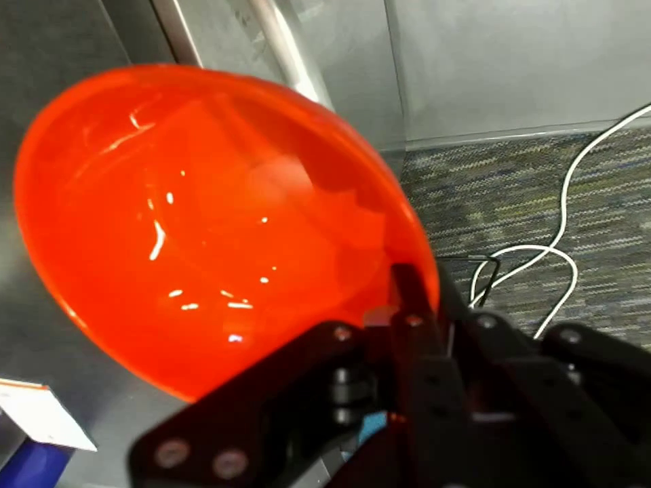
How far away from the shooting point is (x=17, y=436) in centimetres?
66.0

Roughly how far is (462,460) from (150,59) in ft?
0.811

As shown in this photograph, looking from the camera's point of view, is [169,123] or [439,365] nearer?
[439,365]

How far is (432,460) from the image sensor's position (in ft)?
0.238

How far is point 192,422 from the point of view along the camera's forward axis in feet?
0.292

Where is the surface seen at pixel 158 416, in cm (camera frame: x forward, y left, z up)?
(52.9, 17.7, -18.3)

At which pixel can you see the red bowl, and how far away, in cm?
(203, 223), 19.4 cm

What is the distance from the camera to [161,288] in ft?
0.654

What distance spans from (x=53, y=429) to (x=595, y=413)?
2.252 ft

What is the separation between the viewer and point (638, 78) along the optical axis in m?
1.058

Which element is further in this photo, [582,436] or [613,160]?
[613,160]

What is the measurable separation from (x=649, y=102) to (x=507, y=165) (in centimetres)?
32.8

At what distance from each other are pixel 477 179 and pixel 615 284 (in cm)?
53.6

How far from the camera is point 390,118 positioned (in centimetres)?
112.3

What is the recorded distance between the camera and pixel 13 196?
1.130 feet

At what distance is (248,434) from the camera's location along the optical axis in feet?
0.287

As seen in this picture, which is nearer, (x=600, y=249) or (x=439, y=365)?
(x=439, y=365)

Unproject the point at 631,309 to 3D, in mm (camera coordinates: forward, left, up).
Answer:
(1484, -922, -197)
